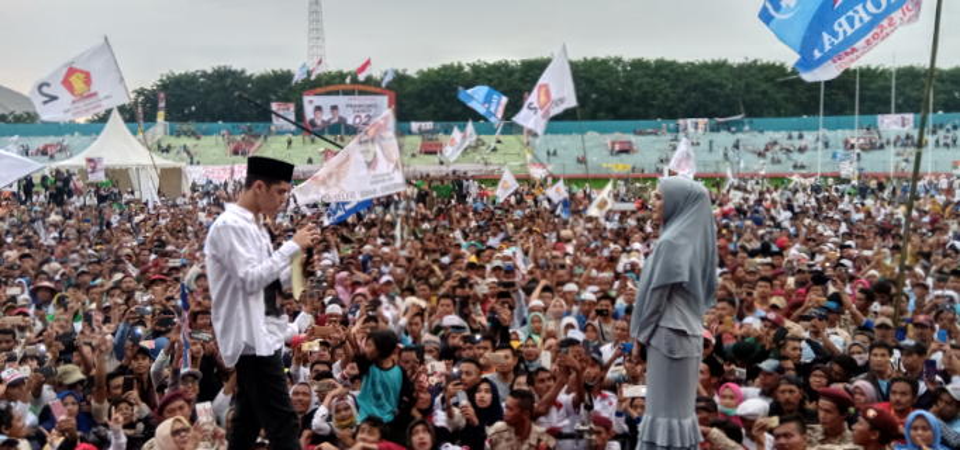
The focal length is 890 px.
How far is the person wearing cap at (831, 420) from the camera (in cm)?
530.1
